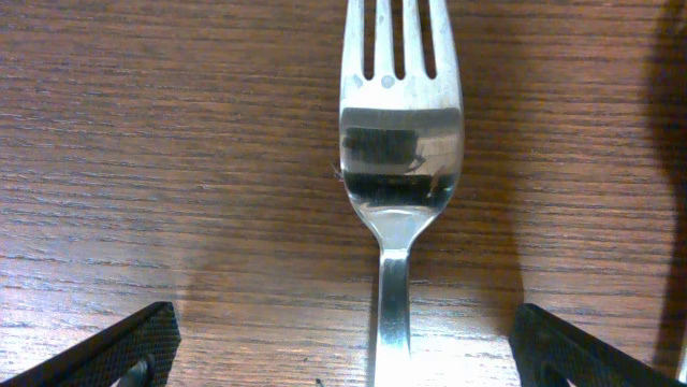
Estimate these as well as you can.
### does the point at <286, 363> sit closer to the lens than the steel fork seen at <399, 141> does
No

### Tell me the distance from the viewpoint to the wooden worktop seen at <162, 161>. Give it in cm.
9.4 cm.

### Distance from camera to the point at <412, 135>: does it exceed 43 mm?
Yes

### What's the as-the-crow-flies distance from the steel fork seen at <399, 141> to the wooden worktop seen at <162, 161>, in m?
Roughly 0.064 m in a straight line.

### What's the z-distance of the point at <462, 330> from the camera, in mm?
Roughly 99 mm.

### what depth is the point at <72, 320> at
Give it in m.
About 0.103 m.

